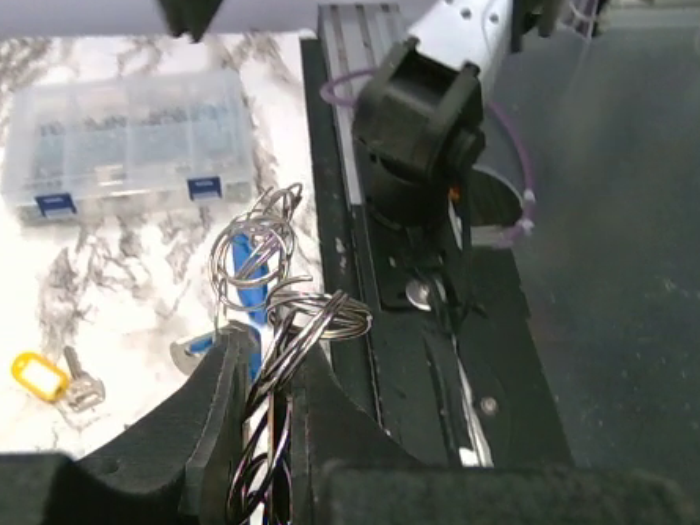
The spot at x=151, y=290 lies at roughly forty-seven centimetres from the camera.
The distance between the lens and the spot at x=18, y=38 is sixty-four centimetres.
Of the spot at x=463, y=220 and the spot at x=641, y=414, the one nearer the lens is the spot at x=641, y=414.
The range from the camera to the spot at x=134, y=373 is forty-two centimetres.
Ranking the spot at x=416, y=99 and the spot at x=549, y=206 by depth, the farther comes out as the spot at x=549, y=206.
